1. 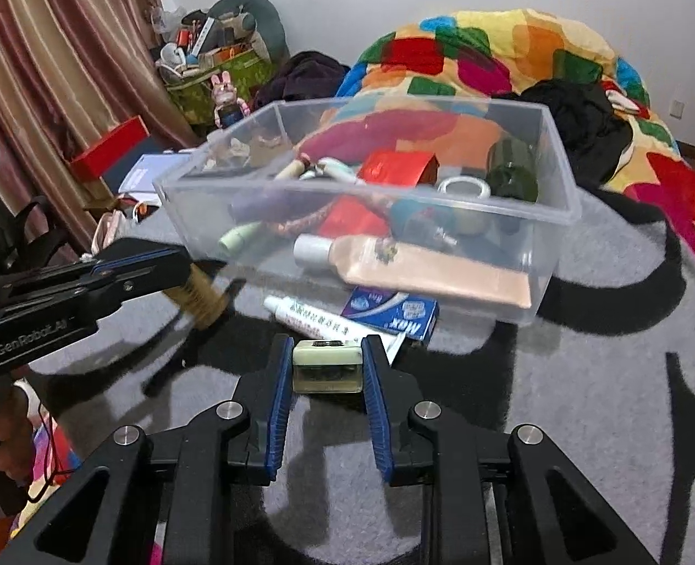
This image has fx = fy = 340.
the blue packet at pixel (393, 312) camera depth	0.175 m
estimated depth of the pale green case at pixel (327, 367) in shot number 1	0.129 m
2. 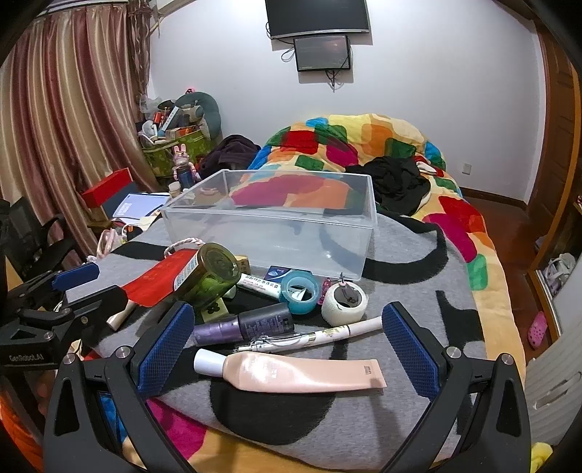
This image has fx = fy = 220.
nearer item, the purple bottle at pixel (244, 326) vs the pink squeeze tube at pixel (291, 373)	the pink squeeze tube
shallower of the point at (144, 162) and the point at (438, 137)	the point at (438, 137)
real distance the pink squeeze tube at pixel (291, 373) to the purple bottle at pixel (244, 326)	0.053 m
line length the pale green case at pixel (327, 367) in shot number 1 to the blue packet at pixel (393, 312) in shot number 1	0.059 m
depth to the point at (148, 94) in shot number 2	1.572 m
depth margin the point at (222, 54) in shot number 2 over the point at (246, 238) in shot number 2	1.092 m
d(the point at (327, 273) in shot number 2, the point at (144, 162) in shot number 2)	2.016 m
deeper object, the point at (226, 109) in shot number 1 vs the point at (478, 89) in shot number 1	the point at (226, 109) in shot number 1
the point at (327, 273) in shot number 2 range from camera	0.240 m
